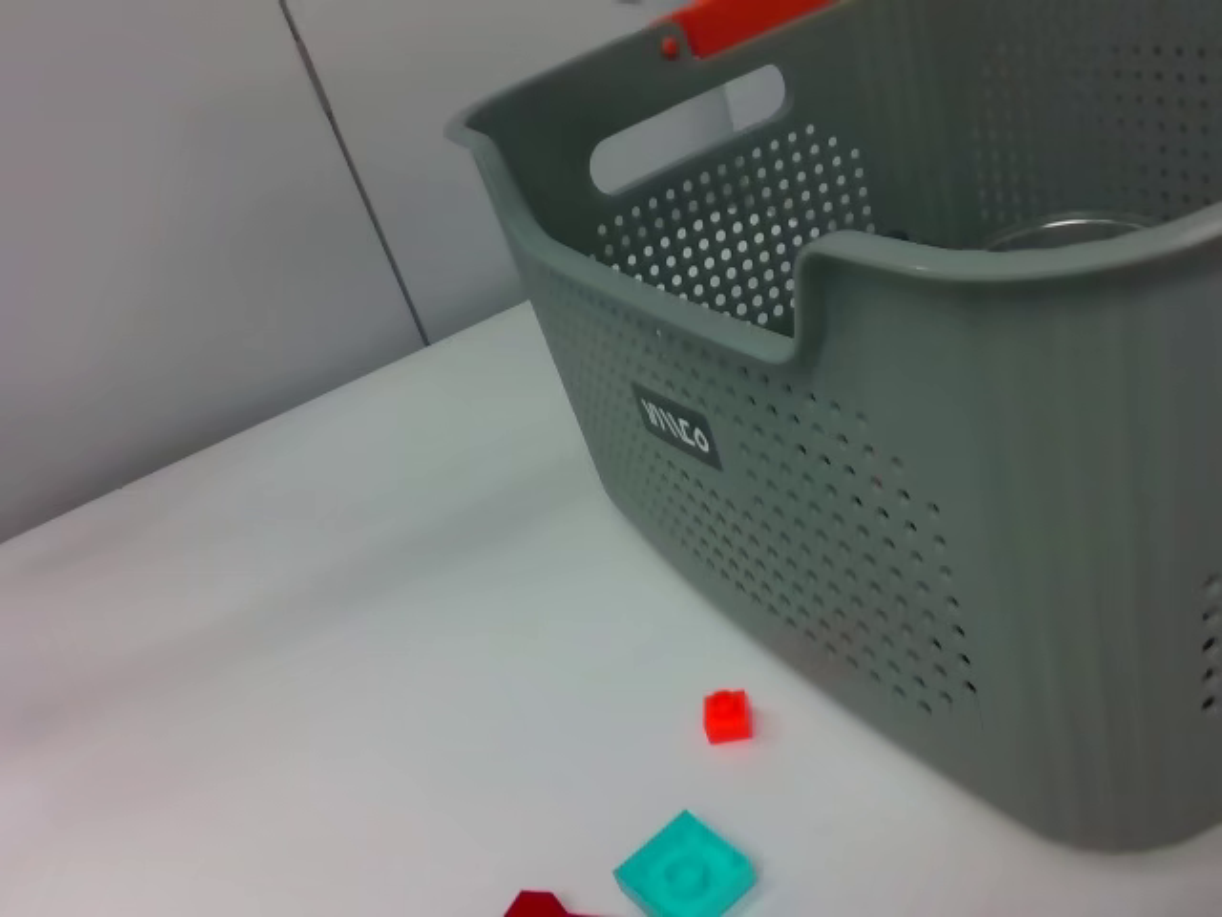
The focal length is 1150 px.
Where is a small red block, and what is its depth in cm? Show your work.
Location: (728, 707)
Edge pixels: (724, 690), (730, 739)
Size in pixels = sqrt((730 - 724)^2 + (739 - 690)^2) = 49 px
Real size: about 1.8 cm
Depth = focal length * real size / size in pixels = 1150 * 1.8 / 49 = 42.2 cm
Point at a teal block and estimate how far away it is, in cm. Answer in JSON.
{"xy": [684, 874], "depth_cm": 35.9}
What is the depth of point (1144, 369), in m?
0.23
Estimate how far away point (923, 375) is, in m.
0.26
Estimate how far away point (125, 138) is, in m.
0.71
